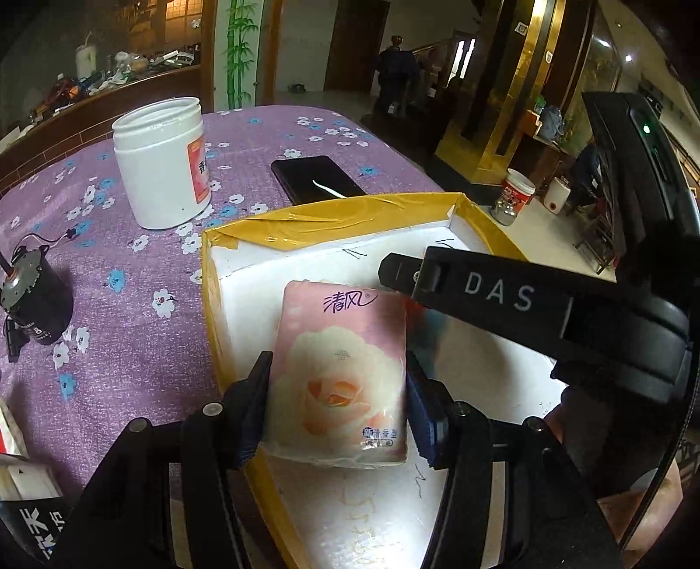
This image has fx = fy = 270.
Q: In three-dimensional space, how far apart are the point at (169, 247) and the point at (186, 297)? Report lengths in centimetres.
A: Straight-line distance, the point at (169, 247) to the point at (186, 297): 5.9 cm.
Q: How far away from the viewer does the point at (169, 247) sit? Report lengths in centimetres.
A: From the lens, the point at (169, 247) is about 19.0 cm away.
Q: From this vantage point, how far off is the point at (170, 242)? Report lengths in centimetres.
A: The distance between the lens and the point at (170, 242) is 19.3 cm.
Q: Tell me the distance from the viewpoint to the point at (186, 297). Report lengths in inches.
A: The camera sees the point at (186, 297) at a depth of 6.4 in.
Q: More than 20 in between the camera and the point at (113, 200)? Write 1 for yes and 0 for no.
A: 0
